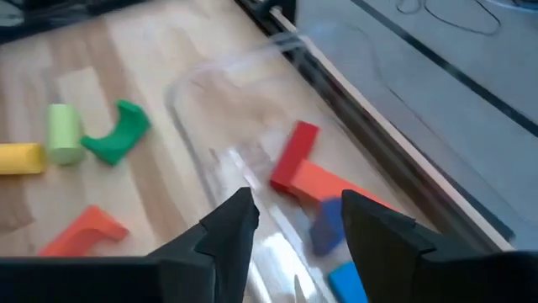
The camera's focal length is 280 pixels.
Suppose a robot drags the yellow cylinder at (21,155) a little to the right. Relative to the image, is that away from the centre or toward the centre?
(A) away from the centre
(B) toward the centre
=> (B) toward the centre
Horizontally speaking, is the yellow cylinder at (21,155) between the blue block at (345,280) and the right edge of the image?
(A) no
(B) yes
=> (A) no
